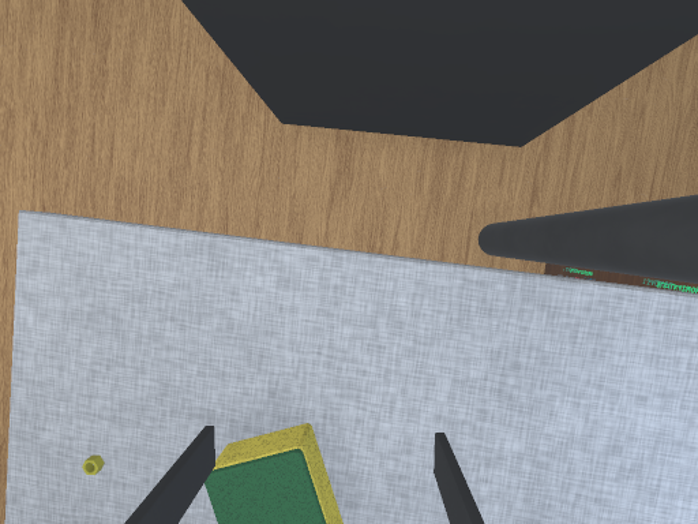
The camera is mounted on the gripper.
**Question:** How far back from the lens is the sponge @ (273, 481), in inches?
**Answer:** ~9.0 inches

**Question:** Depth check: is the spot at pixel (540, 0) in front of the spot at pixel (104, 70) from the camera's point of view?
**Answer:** Yep

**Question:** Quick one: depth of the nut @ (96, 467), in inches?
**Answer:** ~10.8 inches

